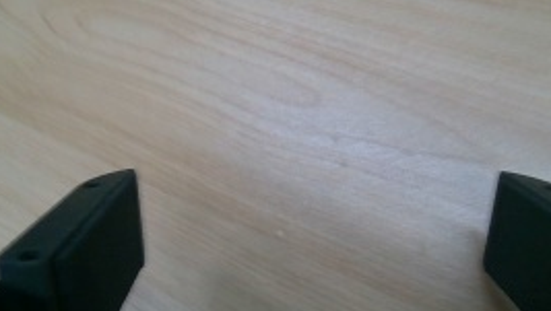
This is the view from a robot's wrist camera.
Prompt: the camera and pixel (205, 305) less than 84 mm apart?
Response: no

Prompt: the camera and pixel (178, 122) less than 300 mm apart?
Response: yes

Prompt: the camera and pixel (329, 217) less than 160 mm apart?
Response: yes

